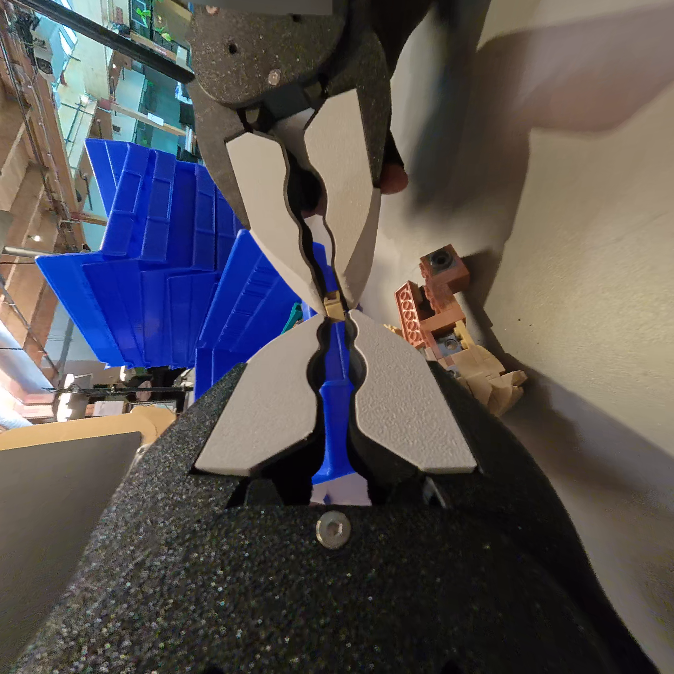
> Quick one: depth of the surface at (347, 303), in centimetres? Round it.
14 centimetres
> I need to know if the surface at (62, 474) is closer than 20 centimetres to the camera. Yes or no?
no
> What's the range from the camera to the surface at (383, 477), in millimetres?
70 millimetres
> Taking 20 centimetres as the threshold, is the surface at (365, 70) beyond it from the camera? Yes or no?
no
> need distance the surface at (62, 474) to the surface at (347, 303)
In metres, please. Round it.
0.57 metres
